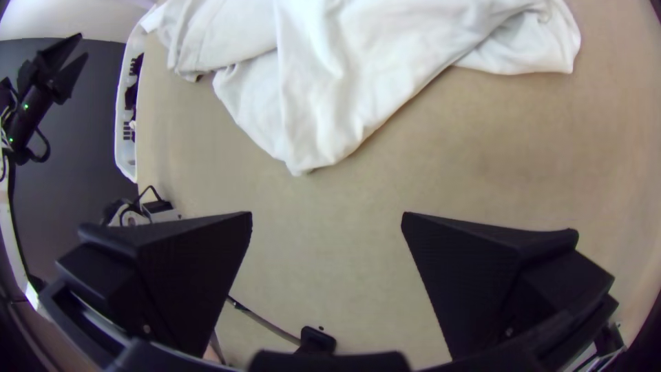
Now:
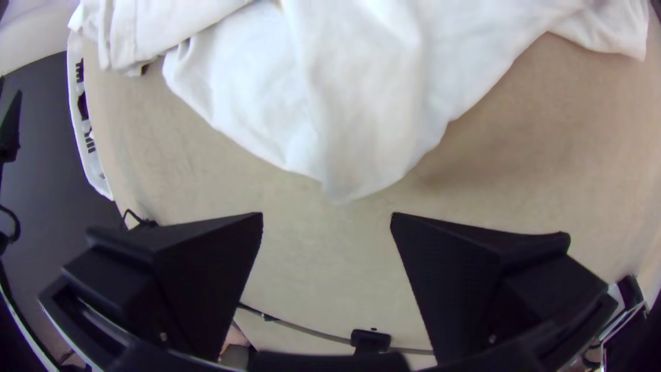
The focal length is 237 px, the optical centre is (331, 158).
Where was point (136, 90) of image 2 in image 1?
[188, 91]
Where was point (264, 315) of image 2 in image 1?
[235, 304]
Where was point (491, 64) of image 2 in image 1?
[397, 90]
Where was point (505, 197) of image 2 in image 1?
[425, 197]
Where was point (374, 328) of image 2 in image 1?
[321, 327]
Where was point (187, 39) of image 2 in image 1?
[233, 64]
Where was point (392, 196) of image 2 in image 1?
[338, 186]
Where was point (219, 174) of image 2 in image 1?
[232, 162]
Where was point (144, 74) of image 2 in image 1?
[197, 81]
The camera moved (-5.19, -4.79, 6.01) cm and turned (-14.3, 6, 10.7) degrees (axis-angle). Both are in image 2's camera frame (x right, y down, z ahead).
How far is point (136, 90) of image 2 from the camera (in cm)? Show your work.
In image 1: (188, 91)
Lens distortion: too large to triangulate
Estimated depth ~ 19.3 cm
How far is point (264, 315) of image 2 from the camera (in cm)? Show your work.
In image 1: (235, 304)
Lens distortion: too large to triangulate
Estimated depth ~ 27.6 cm
